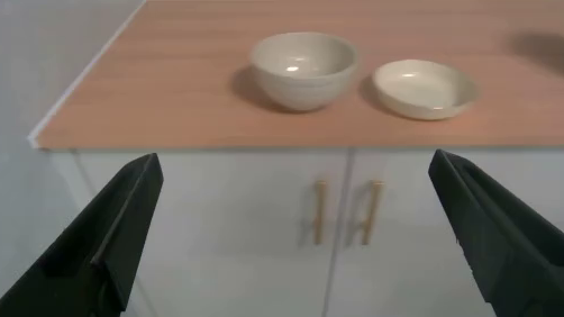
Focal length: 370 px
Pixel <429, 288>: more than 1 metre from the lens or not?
no
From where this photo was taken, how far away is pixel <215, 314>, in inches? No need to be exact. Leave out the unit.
32
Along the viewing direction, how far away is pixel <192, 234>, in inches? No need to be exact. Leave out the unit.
24
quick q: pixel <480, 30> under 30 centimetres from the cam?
no
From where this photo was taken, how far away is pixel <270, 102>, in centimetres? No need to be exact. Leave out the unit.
51
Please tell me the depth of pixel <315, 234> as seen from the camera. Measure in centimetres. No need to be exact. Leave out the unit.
60
